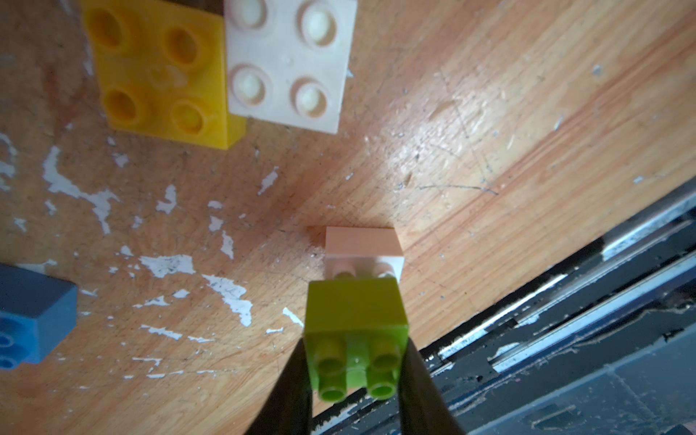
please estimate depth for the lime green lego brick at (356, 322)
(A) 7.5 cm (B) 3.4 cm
A
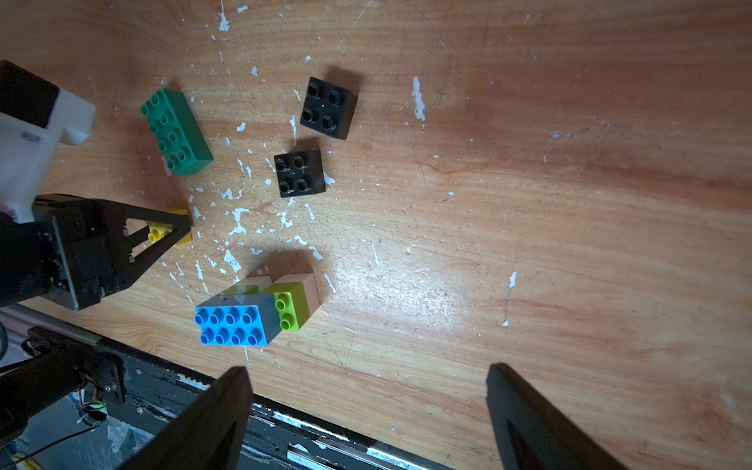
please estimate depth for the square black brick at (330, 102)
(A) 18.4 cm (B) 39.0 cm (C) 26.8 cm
A
